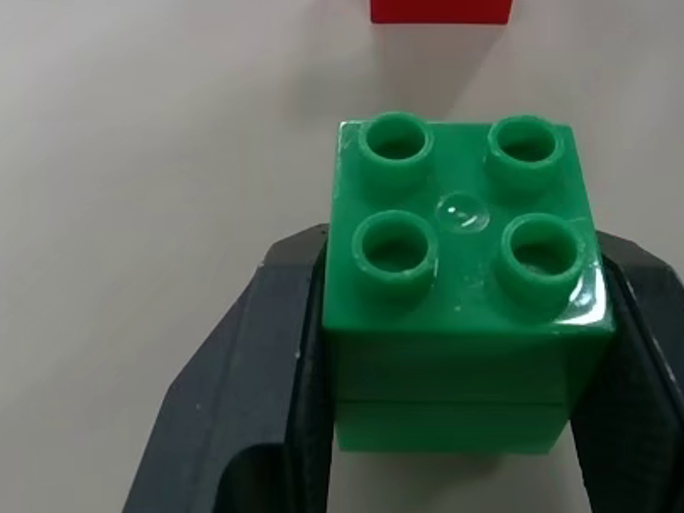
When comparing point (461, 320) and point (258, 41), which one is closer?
point (461, 320)

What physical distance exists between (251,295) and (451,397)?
2.8 cm

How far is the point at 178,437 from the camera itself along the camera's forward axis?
2.49 inches

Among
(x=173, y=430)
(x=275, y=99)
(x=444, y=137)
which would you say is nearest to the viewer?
(x=173, y=430)

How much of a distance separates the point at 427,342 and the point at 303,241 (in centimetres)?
2.3

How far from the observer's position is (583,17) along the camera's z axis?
14.8 cm

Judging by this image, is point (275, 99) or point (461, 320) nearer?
point (461, 320)

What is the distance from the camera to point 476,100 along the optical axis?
14.1cm

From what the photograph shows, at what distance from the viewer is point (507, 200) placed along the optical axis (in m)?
0.08

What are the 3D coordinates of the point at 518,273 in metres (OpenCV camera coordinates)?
(0.019, 0.002, 0.069)

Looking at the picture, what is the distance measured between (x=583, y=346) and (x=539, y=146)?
0.087 ft

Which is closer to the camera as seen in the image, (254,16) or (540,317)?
(540,317)

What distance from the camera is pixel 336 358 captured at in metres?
0.08

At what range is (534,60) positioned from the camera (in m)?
0.14

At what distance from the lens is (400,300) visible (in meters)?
0.07

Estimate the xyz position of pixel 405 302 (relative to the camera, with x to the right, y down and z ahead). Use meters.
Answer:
(0.007, 0.005, 0.072)

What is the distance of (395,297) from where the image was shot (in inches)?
2.82

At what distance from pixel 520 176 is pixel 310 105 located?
75mm

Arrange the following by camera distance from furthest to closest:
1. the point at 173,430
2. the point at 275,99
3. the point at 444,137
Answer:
the point at 275,99 → the point at 444,137 → the point at 173,430

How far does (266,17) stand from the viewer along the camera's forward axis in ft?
0.52

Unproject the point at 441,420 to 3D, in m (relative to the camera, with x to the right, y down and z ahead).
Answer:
(0.013, 0.021, 0.088)

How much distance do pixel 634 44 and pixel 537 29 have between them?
0.072 ft
